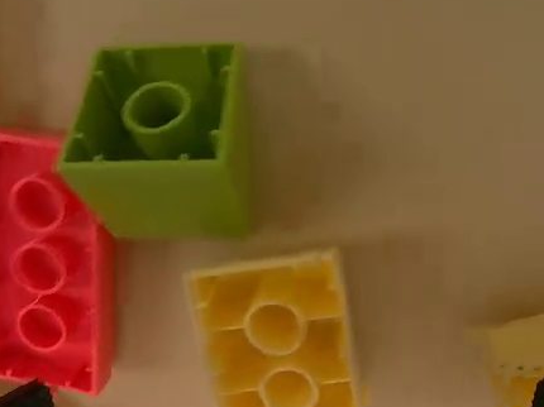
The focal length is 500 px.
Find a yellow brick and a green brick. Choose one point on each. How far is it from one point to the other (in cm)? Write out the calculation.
Yellow brick: pixel (275, 358), depth ≈ 11.3 cm
Green brick: pixel (161, 140), depth ≈ 9.8 cm
Gap in the image plane ≈ 5.2 cm
Depth gap = 11.3 − 9.8 = 1.5 cm
Total distance = √(gap in the image plane² + depth gap²) = √(5.2² + 1.5²) = 5.4 cm
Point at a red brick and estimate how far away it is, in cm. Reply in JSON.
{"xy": [37, 267], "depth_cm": 12.6}
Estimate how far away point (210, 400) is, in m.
0.141
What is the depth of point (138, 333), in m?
0.137
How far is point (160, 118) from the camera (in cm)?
10.6
